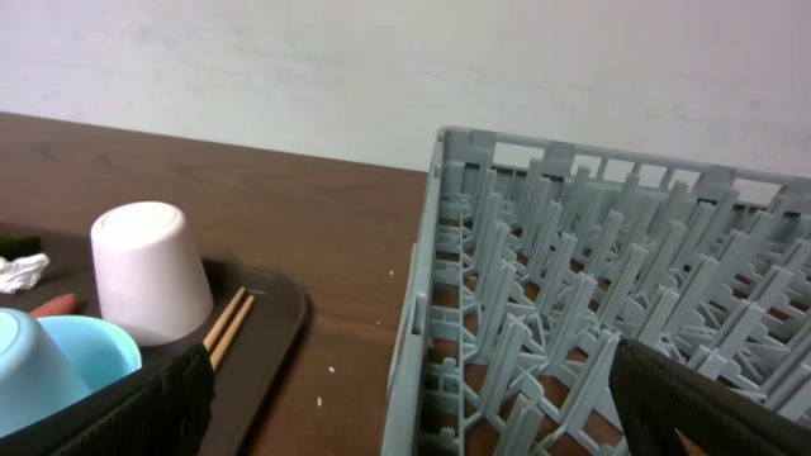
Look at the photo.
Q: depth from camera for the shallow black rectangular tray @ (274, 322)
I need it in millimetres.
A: 324 mm
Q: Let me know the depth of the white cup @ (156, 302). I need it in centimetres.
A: 27.8 cm
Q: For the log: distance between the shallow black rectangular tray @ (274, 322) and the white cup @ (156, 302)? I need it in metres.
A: 0.084 m
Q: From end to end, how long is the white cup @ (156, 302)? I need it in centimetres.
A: 10.0 cm
